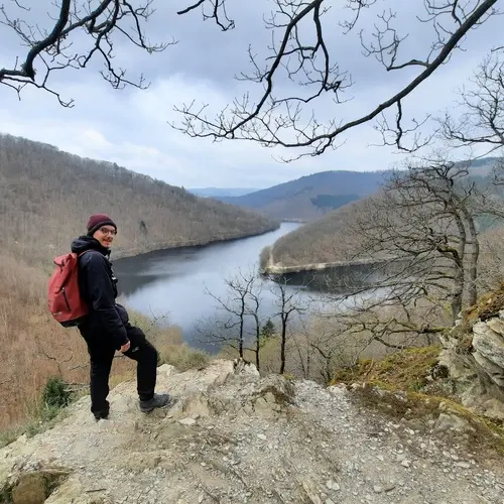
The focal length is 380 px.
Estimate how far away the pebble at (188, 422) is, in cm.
328.7
